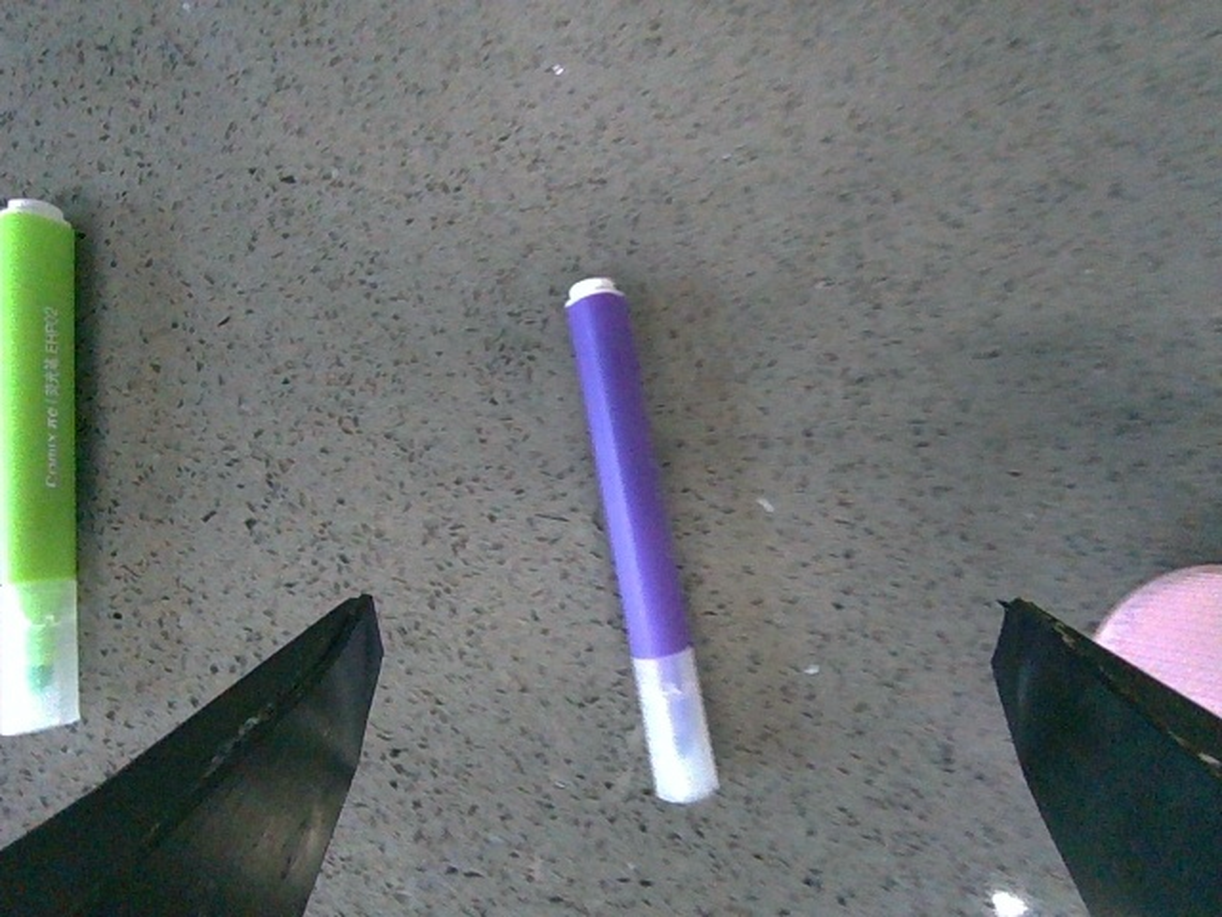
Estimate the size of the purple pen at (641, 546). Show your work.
Physical size: about 13.1 cm
Edge pixels: (591, 280), (690, 803)
Size in the image = sqrt((690 - 591)^2 + (803 - 280)^2) = 532 px
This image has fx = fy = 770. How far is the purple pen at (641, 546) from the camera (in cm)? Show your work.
Distance = focal length * physical size / size in the image = 770 * 13.1 / 532 = 19.0 cm
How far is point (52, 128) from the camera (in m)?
0.204
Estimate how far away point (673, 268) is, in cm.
20.5
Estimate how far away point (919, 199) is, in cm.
21.0
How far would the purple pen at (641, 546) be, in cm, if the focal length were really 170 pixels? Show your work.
Distance = focal length * physical size / size in the image = 170 * 13.1 / 532 = 4.2 cm
